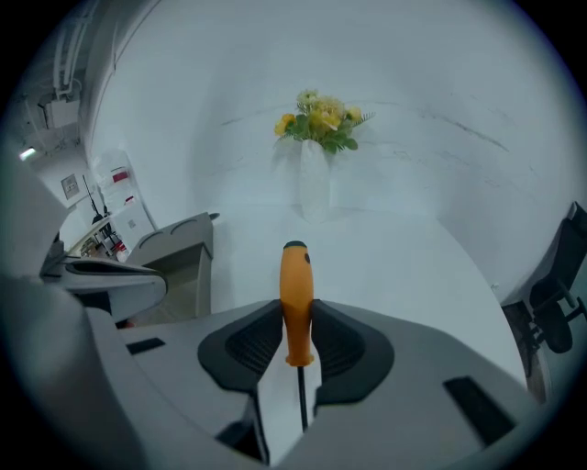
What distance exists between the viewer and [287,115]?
27.2 centimetres

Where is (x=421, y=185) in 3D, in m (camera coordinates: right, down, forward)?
(0.372, -0.149, 0.320)

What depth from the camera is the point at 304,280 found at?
0.327ft

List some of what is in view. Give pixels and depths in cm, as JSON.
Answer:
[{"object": "screwdriver", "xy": [295, 303], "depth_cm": 9.7}]

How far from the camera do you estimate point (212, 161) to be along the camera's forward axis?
447mm

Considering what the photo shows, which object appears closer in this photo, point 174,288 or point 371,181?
point 174,288

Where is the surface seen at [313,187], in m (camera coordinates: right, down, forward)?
(0.038, -0.114, 0.319)

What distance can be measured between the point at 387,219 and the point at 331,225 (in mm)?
168

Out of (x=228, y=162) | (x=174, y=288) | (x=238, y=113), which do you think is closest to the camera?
(x=174, y=288)

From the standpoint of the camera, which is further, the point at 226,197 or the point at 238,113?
the point at 226,197

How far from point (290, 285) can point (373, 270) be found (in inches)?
7.65

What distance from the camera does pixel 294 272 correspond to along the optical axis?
102mm

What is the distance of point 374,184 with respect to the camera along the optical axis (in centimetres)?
36.6

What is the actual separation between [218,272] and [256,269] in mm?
81

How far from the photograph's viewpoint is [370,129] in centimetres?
28.5

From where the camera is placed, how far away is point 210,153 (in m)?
0.431

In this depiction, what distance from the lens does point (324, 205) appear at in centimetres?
34.9

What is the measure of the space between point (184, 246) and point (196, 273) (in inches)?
2.39
